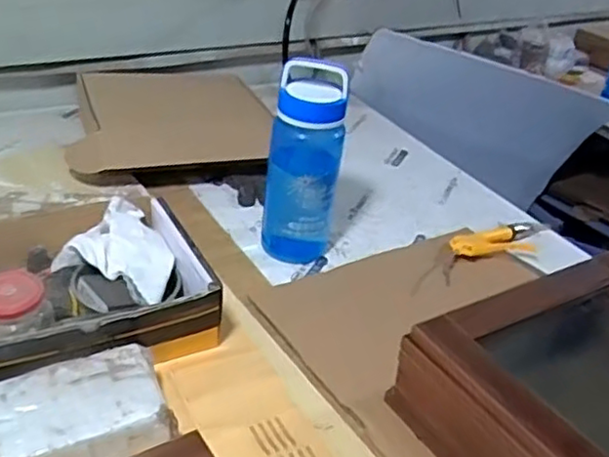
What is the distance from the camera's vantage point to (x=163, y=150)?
1.355m

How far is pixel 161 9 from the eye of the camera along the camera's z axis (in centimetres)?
136.6

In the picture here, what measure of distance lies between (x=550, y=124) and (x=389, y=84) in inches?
16.47

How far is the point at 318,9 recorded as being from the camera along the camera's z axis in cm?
156.1

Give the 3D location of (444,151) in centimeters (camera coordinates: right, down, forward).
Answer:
(38.2, -20.9, 180.7)

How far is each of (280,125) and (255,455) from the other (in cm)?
44.6

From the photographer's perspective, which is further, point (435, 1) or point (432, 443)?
point (435, 1)

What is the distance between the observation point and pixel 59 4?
1.289 m

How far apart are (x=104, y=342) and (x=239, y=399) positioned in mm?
160

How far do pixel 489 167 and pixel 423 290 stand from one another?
0.928 metres

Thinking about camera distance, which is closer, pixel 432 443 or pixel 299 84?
pixel 432 443

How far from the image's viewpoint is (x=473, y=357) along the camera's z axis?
2.173 ft

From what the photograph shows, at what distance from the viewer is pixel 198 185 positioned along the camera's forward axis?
3.825 feet

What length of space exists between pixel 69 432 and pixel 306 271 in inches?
18.23

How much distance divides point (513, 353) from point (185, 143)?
2.552 ft

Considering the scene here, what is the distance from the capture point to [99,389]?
63.3 centimetres

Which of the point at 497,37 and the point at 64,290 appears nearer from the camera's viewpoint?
the point at 64,290

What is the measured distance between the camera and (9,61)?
1.269 metres

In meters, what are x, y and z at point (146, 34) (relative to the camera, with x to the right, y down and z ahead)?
(-0.333, -0.409, 1.379)

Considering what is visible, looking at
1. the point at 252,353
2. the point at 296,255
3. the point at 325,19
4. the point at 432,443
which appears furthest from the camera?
the point at 325,19

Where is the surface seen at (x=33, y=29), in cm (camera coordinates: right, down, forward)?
(-53.4, -39.2, 128.3)

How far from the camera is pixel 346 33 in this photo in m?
1.638

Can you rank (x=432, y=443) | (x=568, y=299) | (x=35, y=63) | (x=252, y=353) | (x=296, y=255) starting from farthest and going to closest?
(x=35, y=63) > (x=296, y=255) > (x=568, y=299) > (x=252, y=353) > (x=432, y=443)
